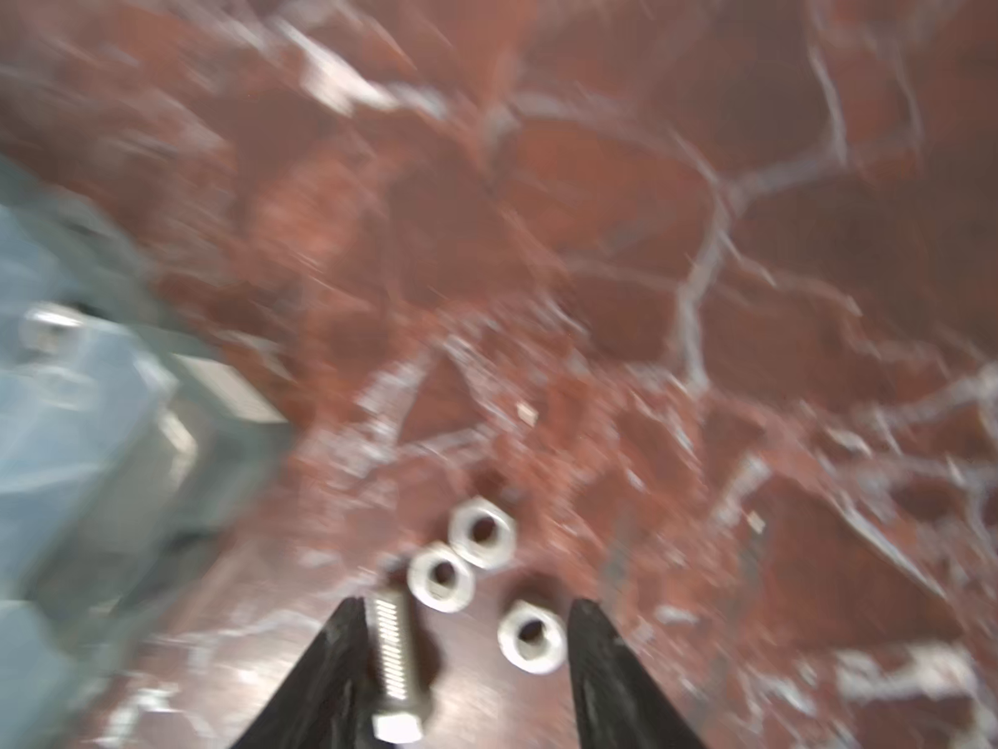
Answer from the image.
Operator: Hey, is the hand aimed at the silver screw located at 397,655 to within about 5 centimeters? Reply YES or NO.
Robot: NO
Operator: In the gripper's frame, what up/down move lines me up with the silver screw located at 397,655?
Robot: 8.4 centimeters down
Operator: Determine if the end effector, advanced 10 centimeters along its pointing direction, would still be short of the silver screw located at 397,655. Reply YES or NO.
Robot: NO
